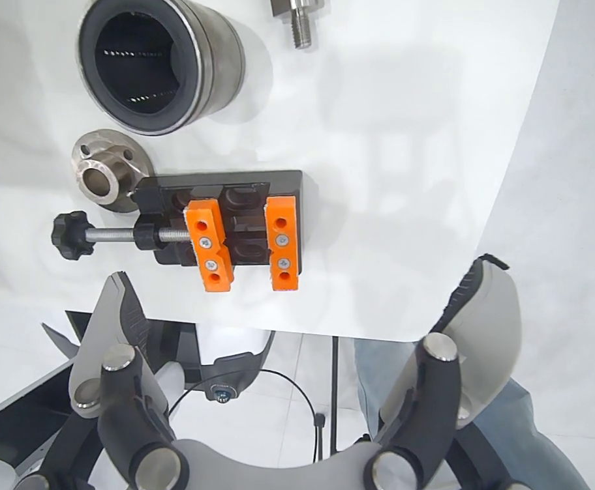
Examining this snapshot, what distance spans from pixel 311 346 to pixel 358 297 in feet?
2.902

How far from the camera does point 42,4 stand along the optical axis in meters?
0.160

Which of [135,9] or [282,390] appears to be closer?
[135,9]

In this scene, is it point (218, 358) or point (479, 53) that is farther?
point (218, 358)

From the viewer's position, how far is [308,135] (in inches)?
7.49

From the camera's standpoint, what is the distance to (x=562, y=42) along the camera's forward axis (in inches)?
25.30

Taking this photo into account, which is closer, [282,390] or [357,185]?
[357,185]

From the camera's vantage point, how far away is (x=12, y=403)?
46.2 cm

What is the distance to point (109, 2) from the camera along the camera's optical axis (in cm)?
10.4

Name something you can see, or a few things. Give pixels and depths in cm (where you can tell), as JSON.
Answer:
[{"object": "round flange", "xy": [107, 171], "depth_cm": 18.7}, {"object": "small black vise", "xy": [231, 231]}, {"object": "metal sleeve", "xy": [162, 59], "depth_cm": 16.4}]

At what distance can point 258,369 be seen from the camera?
73.7cm

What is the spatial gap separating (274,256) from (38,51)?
7.56 inches

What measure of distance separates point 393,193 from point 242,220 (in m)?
0.099

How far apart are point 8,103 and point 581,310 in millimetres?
1263

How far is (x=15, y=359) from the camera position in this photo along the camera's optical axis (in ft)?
4.023

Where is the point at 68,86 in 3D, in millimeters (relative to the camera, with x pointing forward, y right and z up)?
(184, -144, 98)

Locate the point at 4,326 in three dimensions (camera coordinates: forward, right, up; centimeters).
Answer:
(115.4, -117.2, -33.3)

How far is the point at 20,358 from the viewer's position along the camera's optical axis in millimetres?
1222
